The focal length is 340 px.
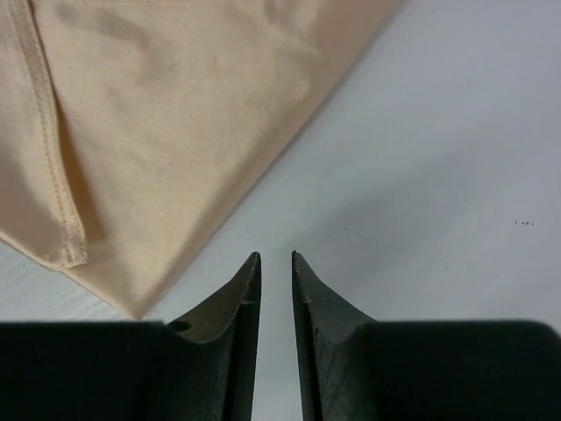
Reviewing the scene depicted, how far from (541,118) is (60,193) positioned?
266 millimetres

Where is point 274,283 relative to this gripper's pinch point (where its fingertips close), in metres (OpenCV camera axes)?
(0.000, 0.019, 0.041)

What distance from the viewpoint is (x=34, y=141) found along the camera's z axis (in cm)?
15.8

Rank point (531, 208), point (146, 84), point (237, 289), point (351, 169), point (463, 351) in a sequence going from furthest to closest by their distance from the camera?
1. point (531, 208)
2. point (351, 169)
3. point (146, 84)
4. point (237, 289)
5. point (463, 351)

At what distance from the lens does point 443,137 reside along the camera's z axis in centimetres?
19.2

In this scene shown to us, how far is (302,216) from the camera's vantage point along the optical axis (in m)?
0.186

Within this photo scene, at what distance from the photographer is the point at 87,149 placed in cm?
16.3

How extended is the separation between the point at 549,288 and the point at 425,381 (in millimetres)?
253

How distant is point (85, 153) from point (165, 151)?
37 mm

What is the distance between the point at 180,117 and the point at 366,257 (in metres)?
0.126

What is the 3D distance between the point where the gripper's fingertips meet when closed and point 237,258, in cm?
4.1

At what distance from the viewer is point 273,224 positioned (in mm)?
185

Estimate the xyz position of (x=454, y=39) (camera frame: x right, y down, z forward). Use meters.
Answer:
(0.095, -0.093, 0.183)

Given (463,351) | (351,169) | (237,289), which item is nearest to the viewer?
(463,351)

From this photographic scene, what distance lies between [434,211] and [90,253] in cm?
18.7

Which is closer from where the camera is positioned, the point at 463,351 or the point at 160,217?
the point at 463,351

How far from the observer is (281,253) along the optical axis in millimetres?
188

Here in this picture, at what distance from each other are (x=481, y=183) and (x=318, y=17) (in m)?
0.132

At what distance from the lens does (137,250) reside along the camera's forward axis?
17.3cm

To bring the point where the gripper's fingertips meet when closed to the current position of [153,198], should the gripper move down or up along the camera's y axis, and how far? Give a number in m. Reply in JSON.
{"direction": "up", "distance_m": 0.027}

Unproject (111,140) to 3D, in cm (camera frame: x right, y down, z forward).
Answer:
(-8.0, -3.4, 16.4)

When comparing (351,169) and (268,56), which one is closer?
(268,56)

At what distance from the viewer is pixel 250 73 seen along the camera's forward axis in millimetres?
164

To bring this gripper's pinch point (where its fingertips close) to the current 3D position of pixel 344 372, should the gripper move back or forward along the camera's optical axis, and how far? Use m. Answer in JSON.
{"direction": "back", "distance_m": 0.102}

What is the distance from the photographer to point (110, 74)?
0.159m

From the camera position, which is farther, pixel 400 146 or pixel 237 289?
pixel 400 146

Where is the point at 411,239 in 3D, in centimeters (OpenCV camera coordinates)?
(7.7, 1.7, 19.9)
